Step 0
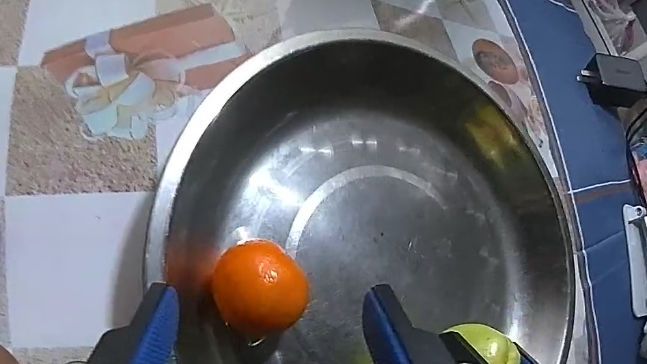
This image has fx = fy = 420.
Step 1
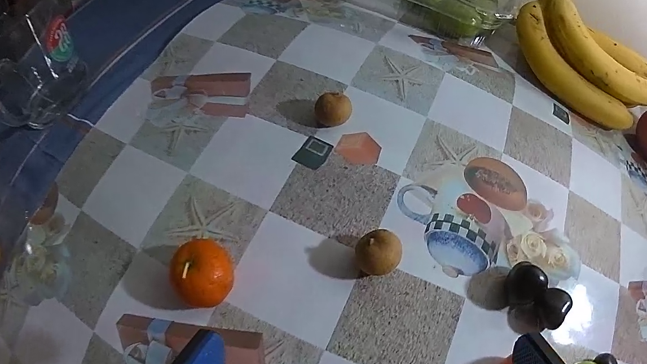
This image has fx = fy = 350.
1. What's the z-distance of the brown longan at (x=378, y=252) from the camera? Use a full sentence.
The depth of the brown longan at (x=378, y=252) is 0.187 m.
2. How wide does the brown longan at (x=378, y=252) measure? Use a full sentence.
The physical width of the brown longan at (x=378, y=252) comes out to 0.027 m.
